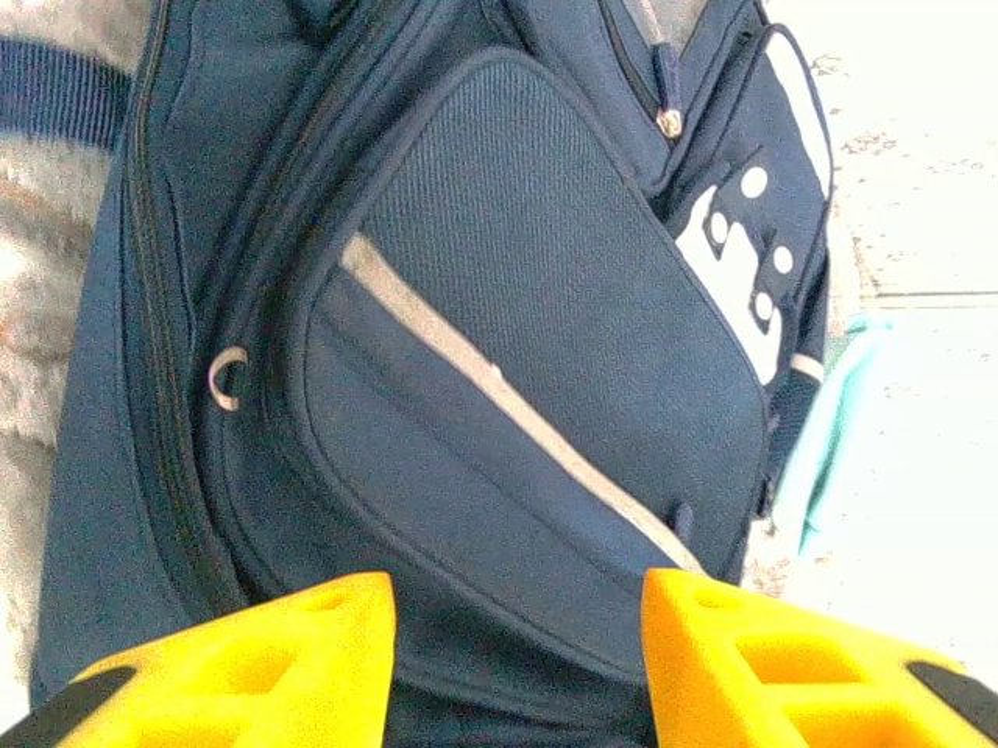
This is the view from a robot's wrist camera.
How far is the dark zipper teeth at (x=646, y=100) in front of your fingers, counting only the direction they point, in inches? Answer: ~8.5 inches
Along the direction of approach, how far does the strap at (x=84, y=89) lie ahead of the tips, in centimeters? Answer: ~9.5 centimeters
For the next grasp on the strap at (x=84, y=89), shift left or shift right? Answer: left
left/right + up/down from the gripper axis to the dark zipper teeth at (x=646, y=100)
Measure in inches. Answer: right by 2.3 inches and up by 2.5 inches
